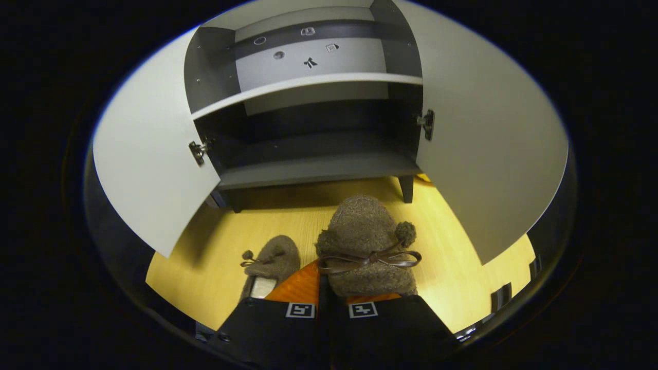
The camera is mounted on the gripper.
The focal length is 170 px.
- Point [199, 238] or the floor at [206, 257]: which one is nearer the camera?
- The floor at [206, 257]
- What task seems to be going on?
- Putting shoes into a cabinet
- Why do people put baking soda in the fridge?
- It helps absorb unpleasant smells.
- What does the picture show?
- A fisheye view shows a gripper holding fuzzy brown footwear in front of an open, dark-shelved cabinet with light doors.
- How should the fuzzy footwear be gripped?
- Gently, keeping clear of the bow
